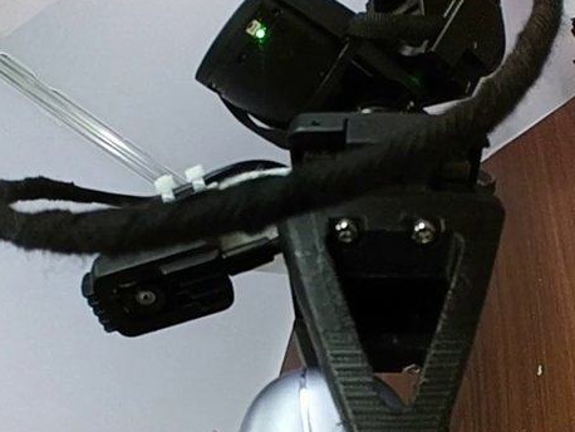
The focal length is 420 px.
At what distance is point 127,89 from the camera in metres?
0.779

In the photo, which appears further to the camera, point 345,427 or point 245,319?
point 245,319

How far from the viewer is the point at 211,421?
2.195 feet

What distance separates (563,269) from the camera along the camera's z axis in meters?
0.354

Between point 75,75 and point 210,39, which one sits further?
point 75,75

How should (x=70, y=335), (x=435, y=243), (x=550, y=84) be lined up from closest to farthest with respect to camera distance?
(x=435, y=243)
(x=550, y=84)
(x=70, y=335)

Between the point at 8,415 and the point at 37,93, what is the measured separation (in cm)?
64.3

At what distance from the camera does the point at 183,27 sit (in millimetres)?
661

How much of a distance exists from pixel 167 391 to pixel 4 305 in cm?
31.5

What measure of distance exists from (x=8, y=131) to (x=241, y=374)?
686 millimetres

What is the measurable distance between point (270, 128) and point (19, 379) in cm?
61.0

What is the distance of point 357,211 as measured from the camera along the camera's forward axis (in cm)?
11.1

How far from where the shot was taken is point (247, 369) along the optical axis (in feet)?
2.505

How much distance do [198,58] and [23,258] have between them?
0.462 meters

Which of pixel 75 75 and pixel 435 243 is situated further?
pixel 75 75

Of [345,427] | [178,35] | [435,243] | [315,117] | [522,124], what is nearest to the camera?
[345,427]

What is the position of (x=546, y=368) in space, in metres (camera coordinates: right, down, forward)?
(0.228, 0.132, 0.306)

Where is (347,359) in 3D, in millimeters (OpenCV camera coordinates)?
(13, 31, 87)

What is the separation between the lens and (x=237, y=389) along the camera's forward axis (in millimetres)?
730

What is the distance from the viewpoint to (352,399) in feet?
0.275

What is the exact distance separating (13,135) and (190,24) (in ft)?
1.428

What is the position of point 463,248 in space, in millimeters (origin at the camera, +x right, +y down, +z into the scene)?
(45, 8, 102)

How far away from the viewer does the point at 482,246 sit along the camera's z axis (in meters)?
0.102
